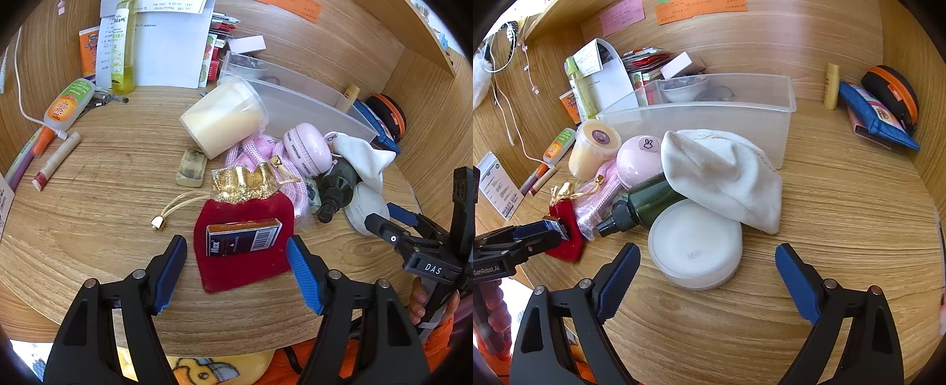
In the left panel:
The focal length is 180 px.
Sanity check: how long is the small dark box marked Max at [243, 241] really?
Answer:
5 cm.
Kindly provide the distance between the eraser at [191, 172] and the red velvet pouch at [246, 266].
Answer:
9 cm.
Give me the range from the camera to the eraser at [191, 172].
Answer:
15 cm.
